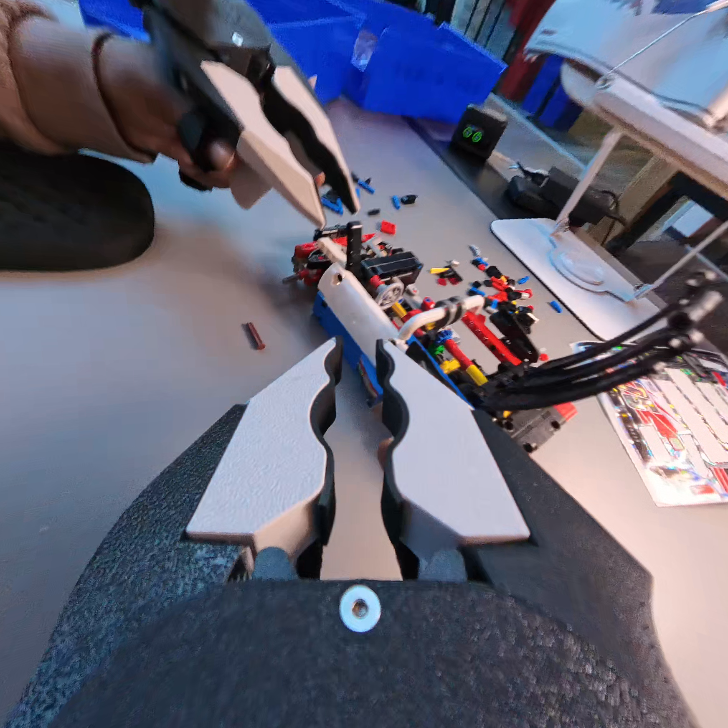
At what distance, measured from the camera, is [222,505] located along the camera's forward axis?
67 millimetres

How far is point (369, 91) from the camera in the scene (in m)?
0.556

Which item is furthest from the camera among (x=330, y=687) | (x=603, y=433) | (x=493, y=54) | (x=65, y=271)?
(x=493, y=54)

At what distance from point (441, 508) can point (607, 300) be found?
47.1cm

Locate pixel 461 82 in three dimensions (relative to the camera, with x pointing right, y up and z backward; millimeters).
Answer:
(174, 500, -615)

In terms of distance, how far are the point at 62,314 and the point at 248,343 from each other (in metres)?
0.112

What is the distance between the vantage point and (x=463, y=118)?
58.1cm

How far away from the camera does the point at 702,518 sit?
0.260 m

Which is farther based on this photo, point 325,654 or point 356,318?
point 356,318

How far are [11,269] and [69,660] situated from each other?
0.895 ft

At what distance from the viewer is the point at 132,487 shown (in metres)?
0.167

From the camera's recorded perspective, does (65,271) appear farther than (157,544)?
Yes

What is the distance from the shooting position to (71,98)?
229 mm

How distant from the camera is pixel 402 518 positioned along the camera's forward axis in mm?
71

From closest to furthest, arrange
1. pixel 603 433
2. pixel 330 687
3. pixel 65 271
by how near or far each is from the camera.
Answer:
pixel 330 687
pixel 65 271
pixel 603 433

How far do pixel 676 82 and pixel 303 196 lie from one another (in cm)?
35.5

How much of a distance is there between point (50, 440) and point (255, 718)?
0.196 m

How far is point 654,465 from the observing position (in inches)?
10.77

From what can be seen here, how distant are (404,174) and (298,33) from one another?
0.190 metres

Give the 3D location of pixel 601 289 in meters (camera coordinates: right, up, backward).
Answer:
(0.299, 0.093, -0.428)

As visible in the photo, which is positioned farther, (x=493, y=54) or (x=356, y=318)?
(x=493, y=54)

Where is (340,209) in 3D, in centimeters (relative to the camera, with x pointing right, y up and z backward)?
(-2.6, 16.6, -37.0)

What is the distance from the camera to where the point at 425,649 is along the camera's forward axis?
0.045 meters
